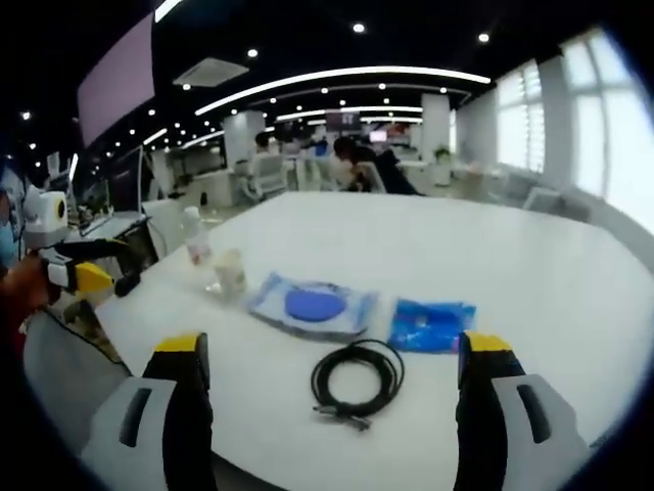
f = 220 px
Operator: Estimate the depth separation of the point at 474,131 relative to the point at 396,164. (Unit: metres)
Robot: 1.89 m
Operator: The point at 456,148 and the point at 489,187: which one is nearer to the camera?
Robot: the point at 489,187
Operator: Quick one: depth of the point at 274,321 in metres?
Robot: 0.33 m
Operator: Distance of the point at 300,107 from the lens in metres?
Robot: 4.88 m
